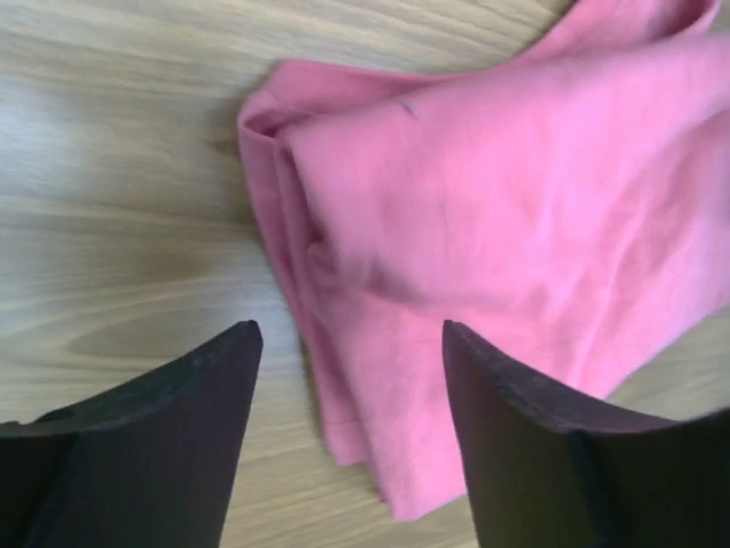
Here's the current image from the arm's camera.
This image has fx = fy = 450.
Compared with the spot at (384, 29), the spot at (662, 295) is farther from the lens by 3.0 inches.
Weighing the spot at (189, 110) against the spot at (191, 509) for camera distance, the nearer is the spot at (191, 509).
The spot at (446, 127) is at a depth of 6.0 inches.
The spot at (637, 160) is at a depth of 8.2 inches.
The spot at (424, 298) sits 6.7 inches from the camera.
